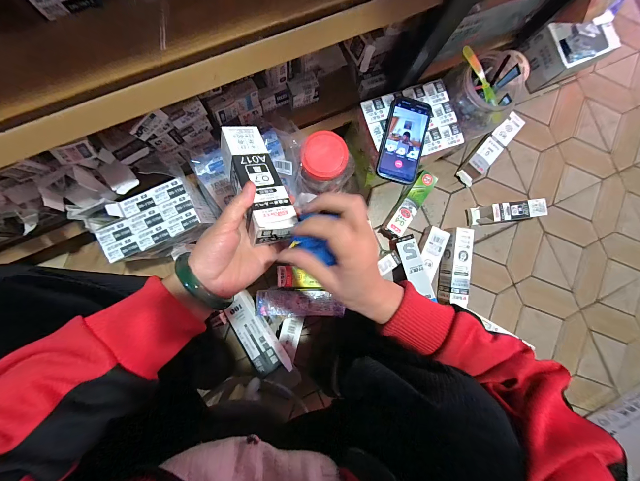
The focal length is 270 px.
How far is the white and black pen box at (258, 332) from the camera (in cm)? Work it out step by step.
Opposite edges: (239, 292), (289, 371)
True span: about 20.8 cm
Span in pixels = sqrt((289 - 239)^2 + (371 - 292)^2) = 93 px
Depth = focal length * true span / span in pixels = 270 * 20.8 / 93 = 60.4 cm
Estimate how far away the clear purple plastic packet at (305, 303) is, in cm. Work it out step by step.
Opposite edges: (256, 307), (344, 307)
True span: about 19.6 cm
Span in pixels = 344 - 256 = 88 px
Depth = focal length * true span / span in pixels = 270 * 19.6 / 88 = 60.1 cm
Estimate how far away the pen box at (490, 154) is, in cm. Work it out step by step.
Opposite edges: (519, 116), (460, 182)
True span: about 23.6 cm
Span in pixels = sqrt((519 - 460)^2 + (182 - 116)^2) = 89 px
Depth = focal length * true span / span in pixels = 270 * 23.6 / 89 = 71.6 cm
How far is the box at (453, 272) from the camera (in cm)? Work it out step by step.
Opposite edges: (458, 227), (451, 303)
True span: about 19.4 cm
Span in pixels = sqrt((458 - 451)^2 + (303 - 227)^2) = 76 px
Depth = focal length * true span / span in pixels = 270 * 19.4 / 76 = 68.9 cm
